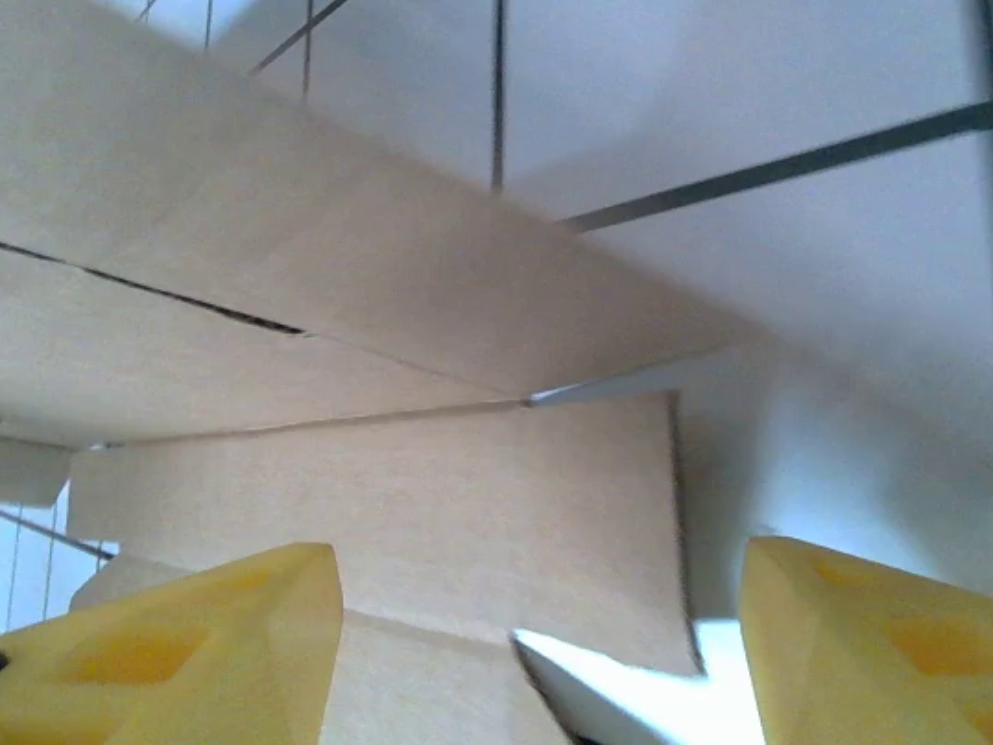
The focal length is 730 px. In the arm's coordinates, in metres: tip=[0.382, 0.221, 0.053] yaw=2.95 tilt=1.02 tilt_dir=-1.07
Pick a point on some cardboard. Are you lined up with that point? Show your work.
Cardboard: at (473, 524)
Going straight down, the gripper lands at: (715, 557)
Offset right in the image ≈ -0.061 m
Offset up in the image ≈ 0.004 m
Image right, in the arm's axes = (cos(yaw), sin(yaw)) = (cos(2.95), sin(2.95)) = (-0.982, 0.190)
Image up, in the arm's axes = (-sin(yaw), cos(yaw)) = (-0.190, -0.982)
Move = offset right * image right + offset up * image up = -0.061 * (-0.982, 0.190) + 0.004 * (-0.190, -0.982) = (0.059, -0.016) m
Goal = tip + move = (0.382, 0.221) + (0.059, -0.016) = (0.441, 0.205) m
Length of the move = sqrt(0.059^2 + (-0.016)^2) = 0.061 m
Lined up (within 0.02 m)? 0.061 >= 0.02, so no
